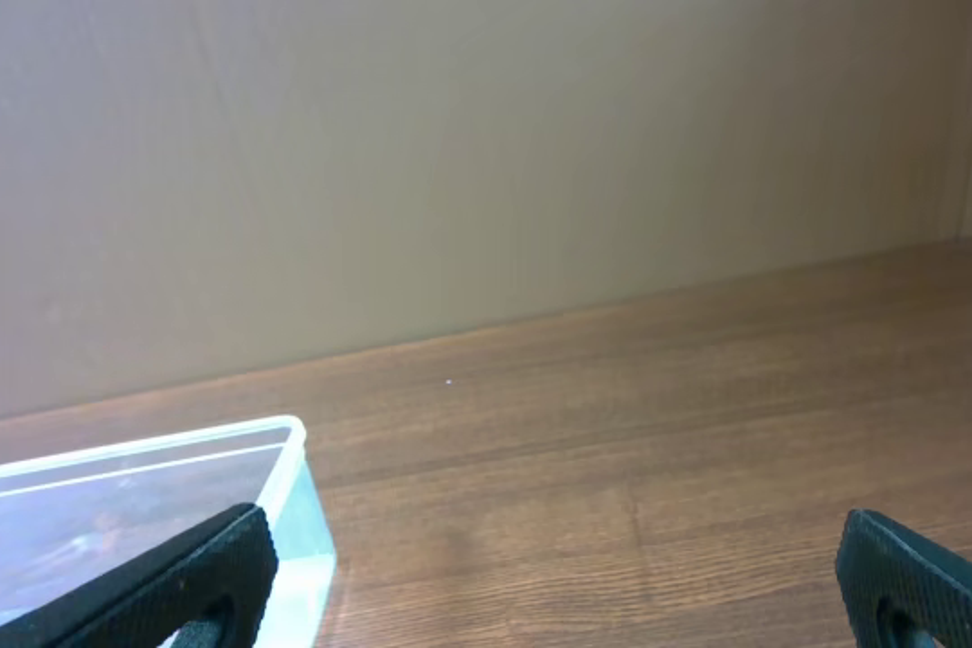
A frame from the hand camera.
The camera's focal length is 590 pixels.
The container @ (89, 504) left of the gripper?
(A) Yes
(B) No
A
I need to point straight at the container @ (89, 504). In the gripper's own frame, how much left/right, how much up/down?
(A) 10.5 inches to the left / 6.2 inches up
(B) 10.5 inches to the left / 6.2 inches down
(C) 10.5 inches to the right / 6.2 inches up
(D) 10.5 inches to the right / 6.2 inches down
B
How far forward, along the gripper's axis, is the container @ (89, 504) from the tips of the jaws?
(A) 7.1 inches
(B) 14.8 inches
A
